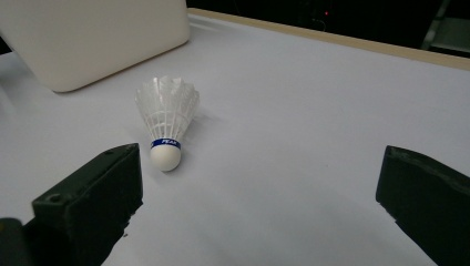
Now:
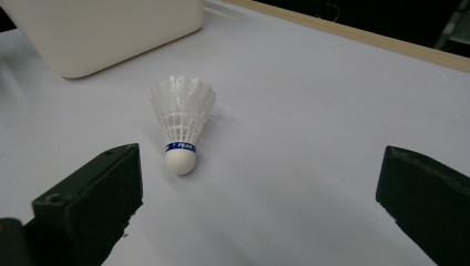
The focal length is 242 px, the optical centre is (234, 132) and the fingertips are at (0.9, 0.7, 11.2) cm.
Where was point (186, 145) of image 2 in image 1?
[170, 141]
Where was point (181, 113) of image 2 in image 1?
[164, 111]
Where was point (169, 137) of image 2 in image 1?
[153, 135]
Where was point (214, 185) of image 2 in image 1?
[199, 179]
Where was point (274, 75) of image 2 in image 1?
[259, 79]
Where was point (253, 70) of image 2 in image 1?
[238, 75]
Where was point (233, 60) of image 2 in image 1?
[219, 67]
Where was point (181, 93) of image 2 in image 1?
[164, 92]
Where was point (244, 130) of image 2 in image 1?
[229, 128]
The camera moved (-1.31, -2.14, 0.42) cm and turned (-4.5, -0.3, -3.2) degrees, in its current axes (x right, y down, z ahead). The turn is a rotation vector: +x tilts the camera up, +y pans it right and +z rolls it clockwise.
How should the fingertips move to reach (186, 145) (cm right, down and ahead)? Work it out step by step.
Match in image 1: (170, 141)
Lens distortion: small
With the camera's turn undone = (170, 141) rotated by (4.5, 0.3, 3.2) degrees = (171, 118)
Shift in y = 118 - 145 = -27 px
Pixels from centre = 118 - 132 = -14 px
Depth = (focal length × move down - pixels from centre × move ahead) / shift = (242 × (-2.14) - (-14) × 0.42) / (-27) = (-517.88 - (-5.88)) / (-27) = -512 / (-27) = 19.0 cm
Right of the camera = (x - centre x) × depth / focal length = (186 - 234) × 19.0 / 242 = -3.8 cm
Down from the camera = (y - centre y) × depth / focal length = (145 - 132) × 19.0 / 242 = 1.0 cm
Offset = (right, down, depth) - fingertips = (-3.8, 1.0, 19.0) - (0.9, 0.7, 11.2) = (-4.7, 0.3, 7.8) cm
Between the fingers? no
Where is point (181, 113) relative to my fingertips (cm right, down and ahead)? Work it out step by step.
Match in image 1: (164, 111)
Lens distortion: small
With the camera's turn undone = (164, 111) rotated by (4.5, 0.3, 3.2) degrees = (166, 88)
Shift in y = 88 - 113 = -25 px
Pixels from centre = 88 - 132 = -44 px
Depth = (focal length × move down - pixels from centre × move ahead) / shift = (242 × (-2.14) - (-44) × 0.42) / (-25) = (-517.88 - (-18.48)) / (-25) = -499.4 / (-25) = 20.0 cm
Right of the camera = (x - centre x) × depth / focal length = (181 - 234) × 20.0 / 242 = -4.4 cm
Down from the camera = (y - centre y) × depth / focal length = (113 - 132) × 20.0 / 242 = -1.6 cm
Offset = (right, down, depth) - fingertips = (-4.4, -1.6, 20.0) - (0.9, 0.7, 11.2) = (-5.3, -2.3, 8.8) cm
Between the fingers? no
